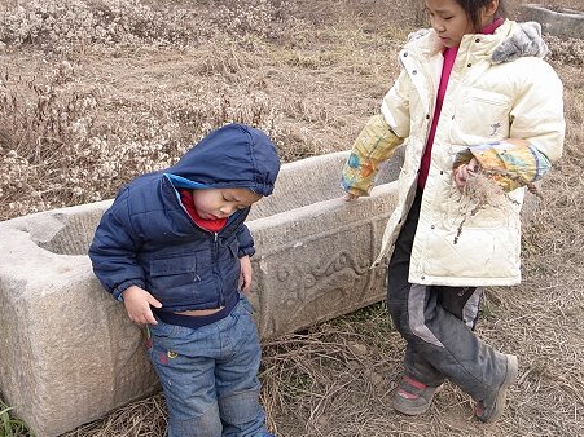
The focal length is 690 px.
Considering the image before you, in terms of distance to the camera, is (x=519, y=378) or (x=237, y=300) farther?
(x=519, y=378)

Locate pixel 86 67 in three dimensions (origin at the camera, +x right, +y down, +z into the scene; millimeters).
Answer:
(-1673, -1226, 5536)

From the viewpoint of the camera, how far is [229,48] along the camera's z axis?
6.40m

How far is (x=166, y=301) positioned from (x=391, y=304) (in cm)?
79

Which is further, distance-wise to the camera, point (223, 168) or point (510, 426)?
point (510, 426)

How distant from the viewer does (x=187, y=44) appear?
21.4ft

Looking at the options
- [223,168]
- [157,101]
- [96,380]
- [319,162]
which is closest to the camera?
[223,168]

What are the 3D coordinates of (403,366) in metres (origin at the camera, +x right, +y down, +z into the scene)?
(0.44, 0.58, 2.70)

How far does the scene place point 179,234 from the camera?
72.0 inches

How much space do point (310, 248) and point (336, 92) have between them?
340 centimetres

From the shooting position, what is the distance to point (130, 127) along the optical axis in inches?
159

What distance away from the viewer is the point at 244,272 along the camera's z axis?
7.17 ft

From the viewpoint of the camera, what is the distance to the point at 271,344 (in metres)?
2.63

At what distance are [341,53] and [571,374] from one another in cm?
466

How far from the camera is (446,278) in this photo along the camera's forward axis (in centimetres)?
210

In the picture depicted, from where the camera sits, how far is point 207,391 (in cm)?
206

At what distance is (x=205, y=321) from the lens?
201 cm

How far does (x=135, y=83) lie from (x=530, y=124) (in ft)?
12.8

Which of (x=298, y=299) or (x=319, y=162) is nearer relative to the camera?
(x=298, y=299)

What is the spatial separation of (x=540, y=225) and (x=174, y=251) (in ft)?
8.37

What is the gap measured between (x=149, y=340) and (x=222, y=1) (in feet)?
22.9

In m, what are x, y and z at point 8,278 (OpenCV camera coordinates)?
(-0.79, 0.17, 1.91)

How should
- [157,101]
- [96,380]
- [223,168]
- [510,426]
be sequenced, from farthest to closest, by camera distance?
[157,101] > [510,426] > [96,380] > [223,168]
